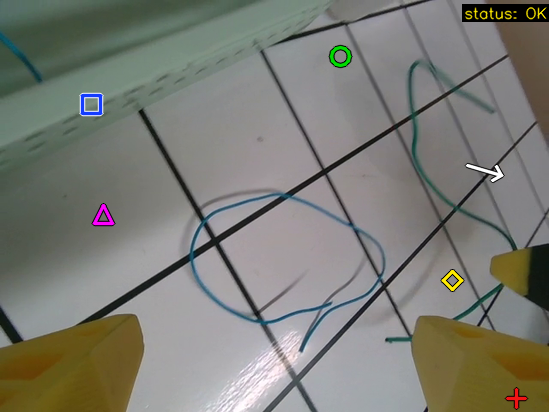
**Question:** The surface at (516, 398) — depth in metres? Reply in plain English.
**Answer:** Somewhere near 0.057 metres.

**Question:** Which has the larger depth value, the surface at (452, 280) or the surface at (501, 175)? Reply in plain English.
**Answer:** My answer is the surface at (501, 175).

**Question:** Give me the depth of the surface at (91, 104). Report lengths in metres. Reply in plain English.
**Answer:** It's roughly 0.099 metres from the lens.

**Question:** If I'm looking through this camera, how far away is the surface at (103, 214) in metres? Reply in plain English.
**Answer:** The camera is 0.169 metres from the surface at (103, 214).

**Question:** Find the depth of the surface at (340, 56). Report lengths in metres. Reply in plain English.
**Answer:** 0.280 metres or so.

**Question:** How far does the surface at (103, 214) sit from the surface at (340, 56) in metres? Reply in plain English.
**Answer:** 0.222 metres or so.

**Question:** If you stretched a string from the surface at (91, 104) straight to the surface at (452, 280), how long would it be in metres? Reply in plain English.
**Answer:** Around 0.314 metres, point to point.

